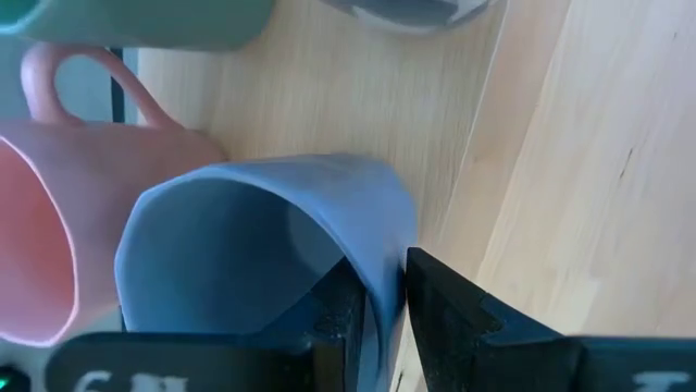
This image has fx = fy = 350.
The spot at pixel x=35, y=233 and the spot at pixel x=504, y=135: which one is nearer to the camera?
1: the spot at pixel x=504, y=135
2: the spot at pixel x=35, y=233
2: the spot at pixel x=35, y=233
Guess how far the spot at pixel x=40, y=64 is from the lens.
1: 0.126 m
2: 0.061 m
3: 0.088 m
1: 0.126 m
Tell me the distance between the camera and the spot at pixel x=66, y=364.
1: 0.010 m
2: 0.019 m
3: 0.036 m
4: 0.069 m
3: 0.036 m
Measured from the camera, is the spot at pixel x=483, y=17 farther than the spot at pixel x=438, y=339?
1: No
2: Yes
2: Yes
